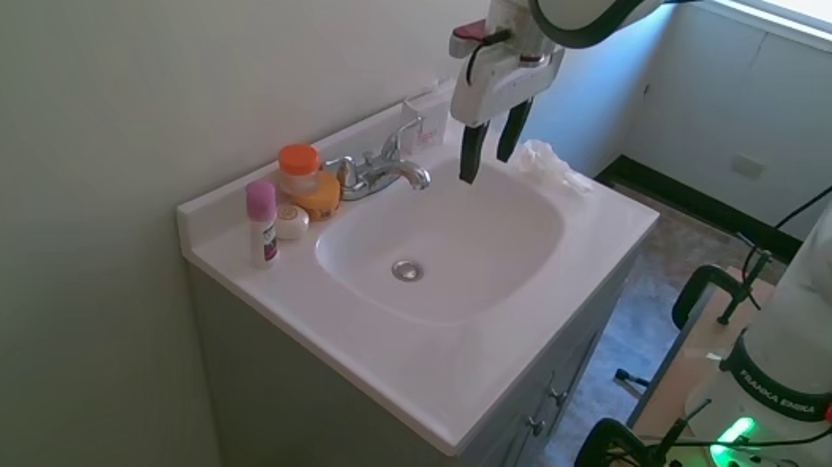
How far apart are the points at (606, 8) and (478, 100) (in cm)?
17.7
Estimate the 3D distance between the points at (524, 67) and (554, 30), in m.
0.159
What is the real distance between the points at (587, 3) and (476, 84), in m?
0.161
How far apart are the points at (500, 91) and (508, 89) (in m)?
0.019
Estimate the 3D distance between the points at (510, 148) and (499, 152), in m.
0.020
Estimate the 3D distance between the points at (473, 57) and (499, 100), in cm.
7.7
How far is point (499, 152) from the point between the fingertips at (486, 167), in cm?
4.0
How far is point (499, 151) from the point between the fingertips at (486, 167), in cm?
4.1
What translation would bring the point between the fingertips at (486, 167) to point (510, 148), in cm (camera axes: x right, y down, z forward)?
3.3, -2.8, 1.2
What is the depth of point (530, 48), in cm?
68.8
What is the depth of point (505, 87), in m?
0.715
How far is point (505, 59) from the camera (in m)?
0.680
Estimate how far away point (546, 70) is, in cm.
78.6
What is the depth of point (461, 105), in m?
0.693
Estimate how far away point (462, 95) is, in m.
0.688
